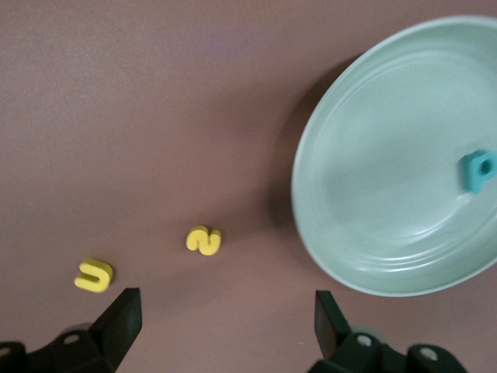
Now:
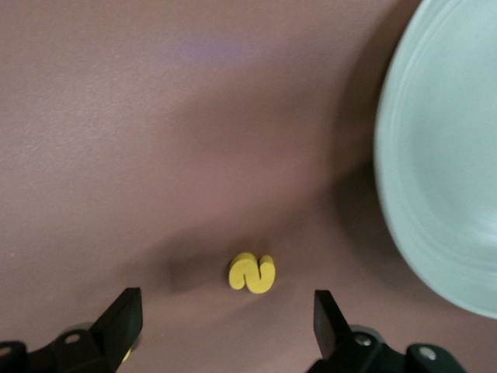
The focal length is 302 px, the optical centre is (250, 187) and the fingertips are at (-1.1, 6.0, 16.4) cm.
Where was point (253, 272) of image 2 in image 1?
[204, 240]
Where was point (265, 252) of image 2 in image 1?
[215, 226]
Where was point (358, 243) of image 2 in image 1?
[280, 230]
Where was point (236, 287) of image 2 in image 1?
[191, 248]
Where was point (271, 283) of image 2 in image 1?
[216, 248]
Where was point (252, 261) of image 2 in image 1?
[205, 232]
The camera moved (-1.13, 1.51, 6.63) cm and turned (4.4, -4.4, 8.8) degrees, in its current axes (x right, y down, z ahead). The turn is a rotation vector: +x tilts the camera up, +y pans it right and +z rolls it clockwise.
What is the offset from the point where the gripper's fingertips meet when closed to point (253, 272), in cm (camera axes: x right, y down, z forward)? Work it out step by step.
In image 1: (204, 240)
Lens distortion: small
Without the rotation = (204, 240) rotated by (-4.4, 4.4, -8.8) degrees = (237, 268)
Shift in x = 237 - 253 = -16 px
Pixels from centre = 237 - 250 = -13 px
Depth = (focal length × move right - pixels from centre × move ahead) / shift = (302 × (-1.13) - (-13) × 6.63) / (-16) = (-341.26 - (-86.19)) / (-16) = -255.07 / (-16) = 15.9 cm
Right of the camera = (x - centre x) × depth / focal length = (253 - 250) × 15.9 / 302 = 0.2 cm
Down from the camera = (y - centre y) × depth / focal length = (272 - 187) × 15.9 / 302 = 4.5 cm
From the fingertips = (right, down, depth) - fingertips = (0.2, 4.5, 15.9) - (-1.1, 6.0, 16.4) = (1.3, -1.5, -0.5) cm
Is that point where the fingertips would close? maybe
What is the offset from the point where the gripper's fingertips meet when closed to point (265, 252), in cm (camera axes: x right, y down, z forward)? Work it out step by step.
In image 1: (215, 226)
Lens distortion: small
Without the rotation = (215, 226) rotated by (-4.4, 4.4, -8.8) degrees = (246, 253)
Shift in x = 246 - 265 = -19 px
Pixels from centre = 246 - 250 = -4 px
Depth = (focal length × move right - pixels from centre × move ahead) / shift = (302 × (-1.13) - (-4) × 6.63) / (-19) = (-341.26 - (-26.52)) / (-19) = -314.74 / (-19) = 16.6 cm
Right of the camera = (x - centre x) × depth / focal length = (265 - 250) × 16.6 / 302 = 0.8 cm
Down from the camera = (y - centre y) × depth / focal length = (252 - 187) × 16.6 / 302 = 3.6 cm
From the fingertips = (right, down, depth) - fingertips = (0.8, 3.6, 16.6) - (-1.1, 6.0, 16.4) = (1.9, -2.4, 0.2) cm
Is that point where the fingertips would close? no
